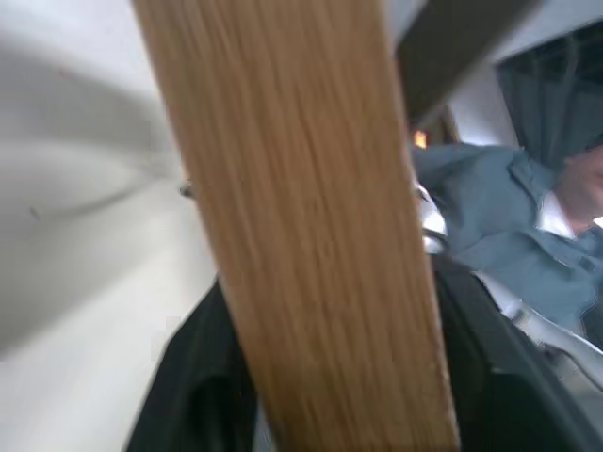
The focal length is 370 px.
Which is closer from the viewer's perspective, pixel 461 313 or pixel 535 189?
pixel 461 313

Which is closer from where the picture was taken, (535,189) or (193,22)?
(193,22)

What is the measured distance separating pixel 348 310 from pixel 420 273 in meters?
0.013

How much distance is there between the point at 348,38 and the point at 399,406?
0.060 m

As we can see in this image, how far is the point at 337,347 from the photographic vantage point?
6.1 cm

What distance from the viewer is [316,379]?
0.062 meters

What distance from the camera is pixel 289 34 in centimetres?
5.5

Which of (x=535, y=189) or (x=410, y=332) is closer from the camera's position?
(x=410, y=332)

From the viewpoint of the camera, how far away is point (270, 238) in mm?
60

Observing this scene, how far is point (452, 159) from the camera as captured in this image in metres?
0.833

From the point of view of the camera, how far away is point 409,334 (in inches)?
2.36

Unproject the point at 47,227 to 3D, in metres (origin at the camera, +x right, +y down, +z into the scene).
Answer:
(-0.134, 0.000, 0.194)

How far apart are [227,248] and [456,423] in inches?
1.94

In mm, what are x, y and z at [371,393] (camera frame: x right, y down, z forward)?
(12, 28, 62)

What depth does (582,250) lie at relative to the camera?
0.777 metres

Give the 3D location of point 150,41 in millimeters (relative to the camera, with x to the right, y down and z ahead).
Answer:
(-23, -28, 56)

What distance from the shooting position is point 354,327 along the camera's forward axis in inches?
2.38

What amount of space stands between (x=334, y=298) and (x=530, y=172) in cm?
91.0

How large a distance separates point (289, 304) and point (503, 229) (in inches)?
32.65

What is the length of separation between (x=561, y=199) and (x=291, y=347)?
95.1 centimetres

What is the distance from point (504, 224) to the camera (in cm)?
77.4
